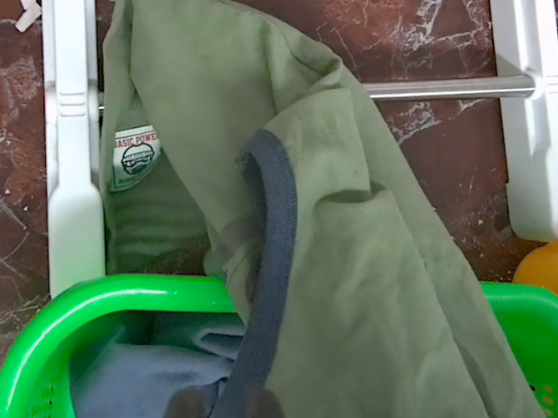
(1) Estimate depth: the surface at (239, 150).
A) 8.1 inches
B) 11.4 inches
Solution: B)
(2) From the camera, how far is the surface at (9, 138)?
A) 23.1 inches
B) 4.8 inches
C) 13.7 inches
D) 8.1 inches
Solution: C)
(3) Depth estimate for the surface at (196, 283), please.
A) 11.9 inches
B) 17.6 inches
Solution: A)
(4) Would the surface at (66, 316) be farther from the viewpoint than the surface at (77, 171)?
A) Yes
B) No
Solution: B)
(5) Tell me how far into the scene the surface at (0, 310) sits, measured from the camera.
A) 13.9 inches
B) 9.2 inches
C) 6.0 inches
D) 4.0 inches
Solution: A)
